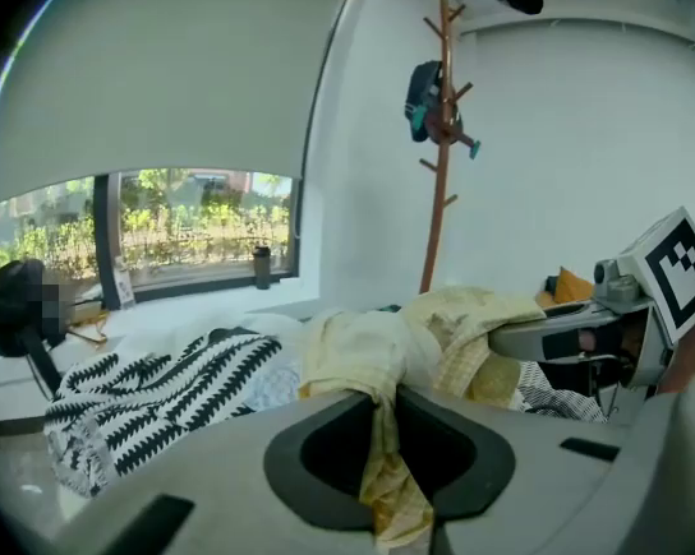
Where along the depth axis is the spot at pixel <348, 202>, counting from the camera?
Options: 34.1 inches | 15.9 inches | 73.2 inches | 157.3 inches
34.1 inches
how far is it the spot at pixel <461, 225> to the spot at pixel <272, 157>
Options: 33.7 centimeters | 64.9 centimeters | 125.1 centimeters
125.1 centimeters
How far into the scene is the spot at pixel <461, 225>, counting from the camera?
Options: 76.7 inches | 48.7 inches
48.7 inches
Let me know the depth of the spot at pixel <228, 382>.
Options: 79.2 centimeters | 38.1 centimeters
38.1 centimeters
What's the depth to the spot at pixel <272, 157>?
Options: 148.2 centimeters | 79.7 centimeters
79.7 centimeters
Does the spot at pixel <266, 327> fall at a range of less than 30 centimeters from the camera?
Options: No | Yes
No
